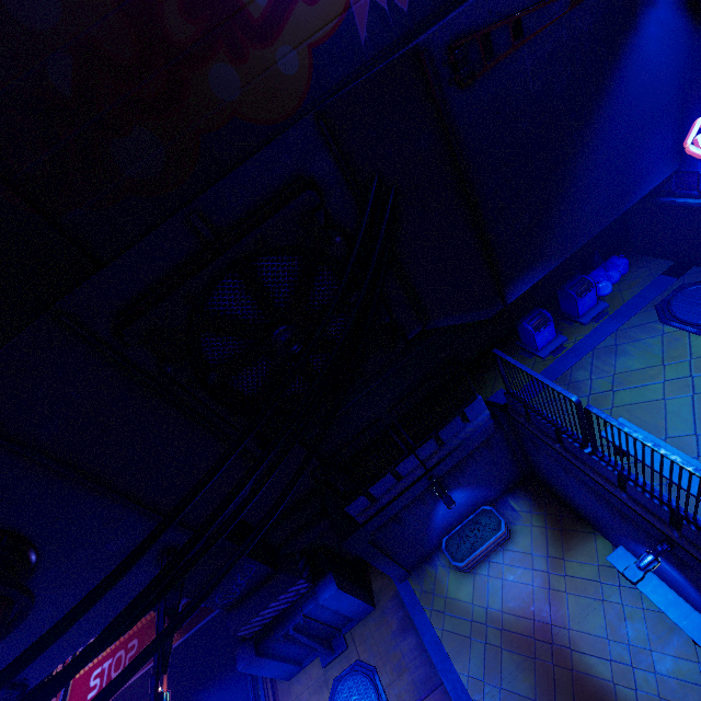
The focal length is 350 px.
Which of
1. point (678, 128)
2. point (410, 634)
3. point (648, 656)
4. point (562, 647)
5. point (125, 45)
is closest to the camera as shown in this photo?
point (125, 45)

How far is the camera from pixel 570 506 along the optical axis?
11.6 metres

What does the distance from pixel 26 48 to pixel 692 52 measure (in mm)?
12178

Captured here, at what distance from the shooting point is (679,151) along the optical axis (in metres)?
8.30

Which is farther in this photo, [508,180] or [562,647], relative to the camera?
[562,647]

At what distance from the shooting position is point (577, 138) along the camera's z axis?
23.1ft

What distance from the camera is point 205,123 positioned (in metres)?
6.61

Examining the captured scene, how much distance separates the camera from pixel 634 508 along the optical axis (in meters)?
7.44

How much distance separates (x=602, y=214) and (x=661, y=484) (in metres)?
5.94

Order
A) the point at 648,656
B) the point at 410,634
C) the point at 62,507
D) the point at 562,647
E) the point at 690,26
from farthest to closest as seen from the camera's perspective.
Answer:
the point at 410,634 > the point at 562,647 > the point at 648,656 > the point at 690,26 > the point at 62,507

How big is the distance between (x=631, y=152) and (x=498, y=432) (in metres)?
7.88

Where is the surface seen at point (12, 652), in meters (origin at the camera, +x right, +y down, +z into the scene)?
(-6.90, 6.16, 7.16)

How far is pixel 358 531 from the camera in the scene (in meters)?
10.3

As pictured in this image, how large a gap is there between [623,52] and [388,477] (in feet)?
35.0

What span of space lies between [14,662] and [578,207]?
11.4 m

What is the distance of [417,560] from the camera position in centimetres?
1267

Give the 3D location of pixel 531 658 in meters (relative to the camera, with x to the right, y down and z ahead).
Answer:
(5.06, 8.61, 9.79)

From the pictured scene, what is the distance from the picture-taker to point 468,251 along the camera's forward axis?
752 centimetres

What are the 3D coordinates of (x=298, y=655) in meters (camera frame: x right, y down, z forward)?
(-1.83, 10.71, 12.30)

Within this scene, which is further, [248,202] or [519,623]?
[519,623]

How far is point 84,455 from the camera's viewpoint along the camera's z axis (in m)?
6.20

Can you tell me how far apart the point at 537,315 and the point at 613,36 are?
6.58m
